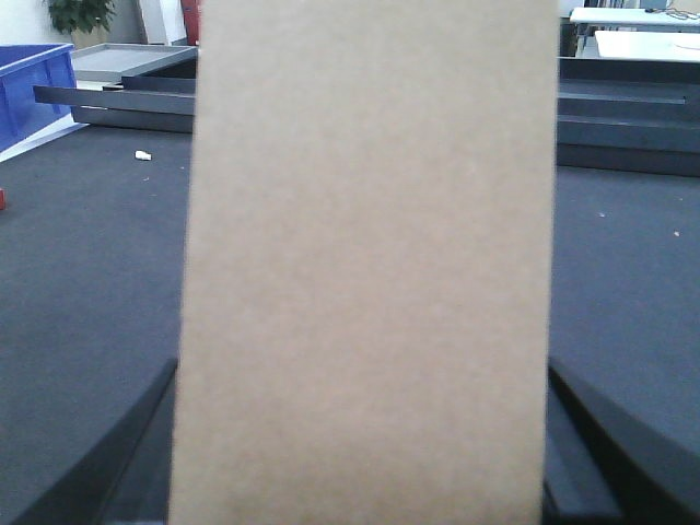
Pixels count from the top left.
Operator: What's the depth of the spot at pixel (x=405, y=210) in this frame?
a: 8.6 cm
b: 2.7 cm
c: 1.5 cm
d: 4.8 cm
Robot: a
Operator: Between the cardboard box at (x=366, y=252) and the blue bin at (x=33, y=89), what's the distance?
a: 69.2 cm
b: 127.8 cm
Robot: b
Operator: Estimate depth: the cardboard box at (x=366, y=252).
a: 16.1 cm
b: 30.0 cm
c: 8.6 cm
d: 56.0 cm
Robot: c
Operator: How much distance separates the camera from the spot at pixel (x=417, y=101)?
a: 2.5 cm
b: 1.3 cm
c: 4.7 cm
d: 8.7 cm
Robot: d
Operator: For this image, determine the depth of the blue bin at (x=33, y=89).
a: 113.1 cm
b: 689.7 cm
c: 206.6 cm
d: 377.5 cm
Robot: a
